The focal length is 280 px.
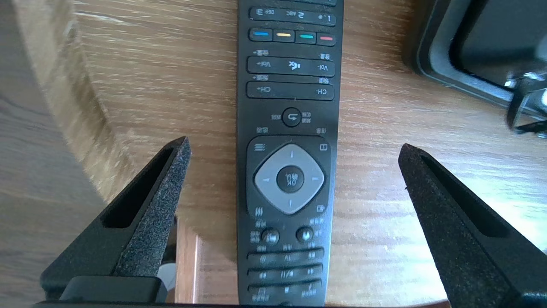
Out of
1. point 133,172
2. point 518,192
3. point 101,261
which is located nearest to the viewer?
point 101,261

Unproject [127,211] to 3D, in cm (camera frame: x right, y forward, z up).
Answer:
(-4.7, 8.7, -1.7)

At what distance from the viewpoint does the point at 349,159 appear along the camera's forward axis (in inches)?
6.43

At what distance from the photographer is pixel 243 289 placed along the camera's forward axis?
0.139 m

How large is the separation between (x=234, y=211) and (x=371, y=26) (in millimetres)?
127

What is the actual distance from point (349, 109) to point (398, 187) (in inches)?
2.33

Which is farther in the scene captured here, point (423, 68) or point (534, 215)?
point (534, 215)

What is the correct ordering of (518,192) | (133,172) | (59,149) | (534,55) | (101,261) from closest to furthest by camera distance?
(101,261) → (534,55) → (133,172) → (518,192) → (59,149)

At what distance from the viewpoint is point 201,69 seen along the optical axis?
0.147 metres

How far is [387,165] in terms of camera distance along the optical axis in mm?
168

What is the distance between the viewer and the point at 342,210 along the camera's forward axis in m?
0.167

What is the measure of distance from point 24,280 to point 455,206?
3.099ft

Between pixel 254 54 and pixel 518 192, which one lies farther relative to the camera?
pixel 518 192

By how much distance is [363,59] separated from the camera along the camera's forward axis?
154 mm

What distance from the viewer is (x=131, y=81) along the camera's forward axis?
140 mm

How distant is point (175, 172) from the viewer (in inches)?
4.36

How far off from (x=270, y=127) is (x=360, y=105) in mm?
61

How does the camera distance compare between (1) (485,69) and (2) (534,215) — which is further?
(2) (534,215)

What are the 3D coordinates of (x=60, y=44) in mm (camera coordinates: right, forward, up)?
(-99, 128, 53)

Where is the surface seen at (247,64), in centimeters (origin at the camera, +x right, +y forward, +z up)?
(-1.2, 12.5, 4.2)

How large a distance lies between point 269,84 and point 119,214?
0.262 ft

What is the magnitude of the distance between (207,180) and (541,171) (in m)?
0.221

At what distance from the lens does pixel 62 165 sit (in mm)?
672
